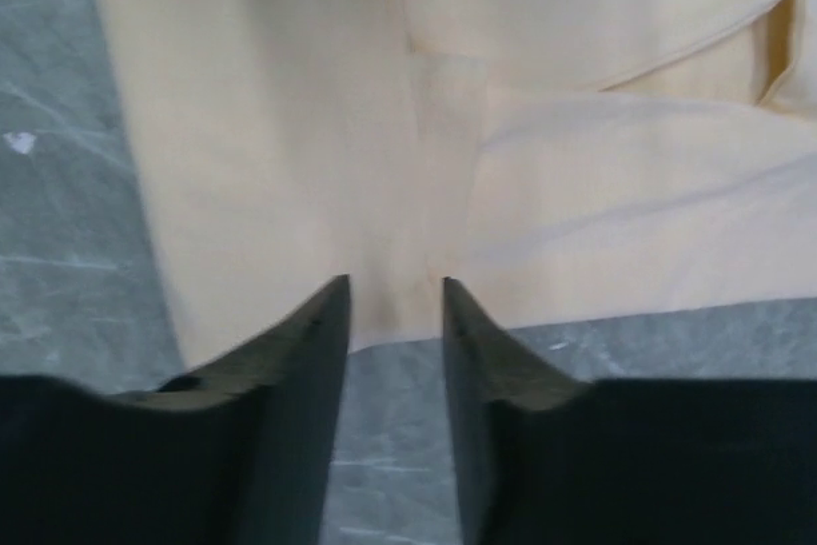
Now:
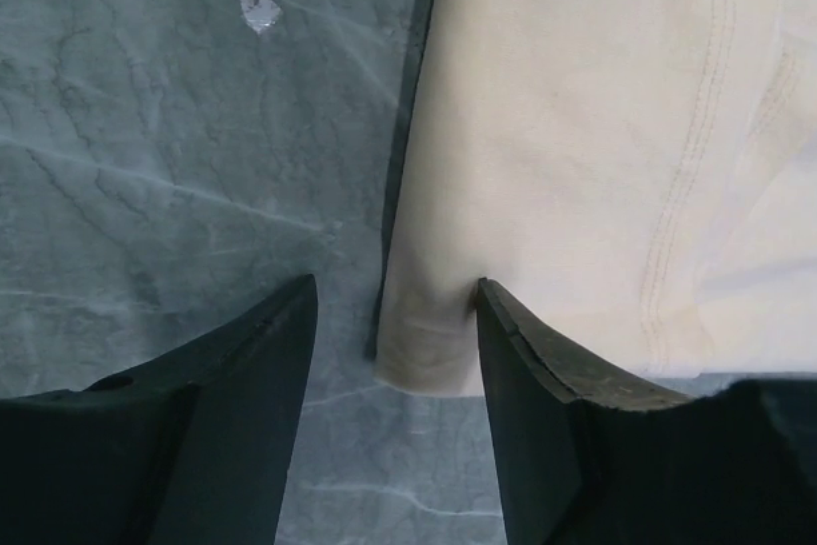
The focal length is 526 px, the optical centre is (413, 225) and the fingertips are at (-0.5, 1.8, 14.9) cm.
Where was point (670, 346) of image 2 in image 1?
[403, 311]
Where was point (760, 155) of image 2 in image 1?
[445, 150]
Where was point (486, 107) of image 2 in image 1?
[172, 171]
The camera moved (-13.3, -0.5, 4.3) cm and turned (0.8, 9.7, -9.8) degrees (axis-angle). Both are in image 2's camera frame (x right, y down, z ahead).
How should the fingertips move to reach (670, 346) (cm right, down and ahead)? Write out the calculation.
In image 1: (403, 311)
Lens distortion: small
With the camera's turn undone = (403, 311) rotated by (-0.8, -9.7, 9.8) degrees = (297, 310)
Disparity in x = 297 − 670 = -373 px
Pixels from centre = 297 − 413 = -116 px
Depth = (focal length × move right − pixels from centre × move ahead) ÷ disparity = (526 × (-13.3) − (-116) × 4.3) ÷ (-373) = (-6995.8 − (-498.8)) ÷ (-373) = -6497 ÷ (-373) = 17.4 cm
Right of the camera = (x − centre x) × depth ÷ focal length = (670 − 413) × 17.4 ÷ 526 = 8.5 cm
Down from the camera = (y − centre y) × depth ÷ focal length = (346 − 225) × 17.4 ÷ 526 = 4.0 cm
From the fingertips = (right, down, depth) − fingertips = (8.5, 4.0, 17.4) − (-0.5, 1.8, 14.9) = (9.0, 2.2, 2.5) cm
Would closing now pinch that exact spot? no
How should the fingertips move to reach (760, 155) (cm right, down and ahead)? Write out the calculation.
In image 1: (445, 150)
Lens distortion: small
With the camera's turn undone = (445, 150) rotated by (-0.8, -9.7, 9.8) degrees = (368, 156)
Disparity in x = 368 − 760 = -392 px
Pixels from centre = 368 − 413 = -45 px
Depth = (focal length × move right − pixels from centre × move ahead) ÷ disparity = (526 × (-13.3) − (-45) × 4.3) ÷ (-392) = (-6995.8 − (-193.5)) ÷ (-392) = -6802.3 ÷ (-392) = 17.4 cm
Right of the camera = (x − centre x) × depth ÷ focal length = (760 − 413) × 17.4 ÷ 526 = 11.5 cm
Down from the camera = (y − centre y) × depth ÷ focal length = (155 − 225) × 17.4 ÷ 526 = -2.3 cm
From the fingertips = (right, down, depth) − fingertips = (11.5, -2.3, 17.4) − (-0.5, 1.8, 14.9) = (12.0, -4.1, 2.5) cm
Would closing now pinch that exact spot? no
